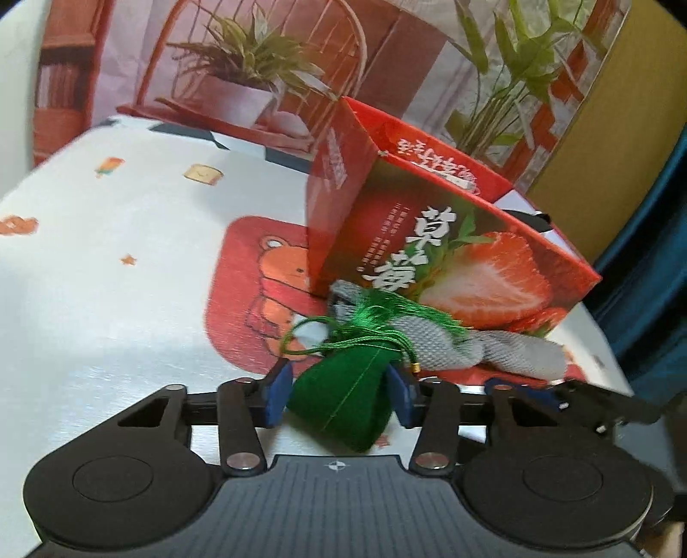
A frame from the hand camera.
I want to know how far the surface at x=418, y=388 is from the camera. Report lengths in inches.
about 4.3 inches
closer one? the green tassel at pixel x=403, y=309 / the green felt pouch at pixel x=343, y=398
the green felt pouch
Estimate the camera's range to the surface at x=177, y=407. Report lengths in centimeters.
about 8.0 centimeters
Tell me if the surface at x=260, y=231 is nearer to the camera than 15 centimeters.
no
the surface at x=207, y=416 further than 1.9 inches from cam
yes
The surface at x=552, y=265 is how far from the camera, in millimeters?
about 253 millimeters
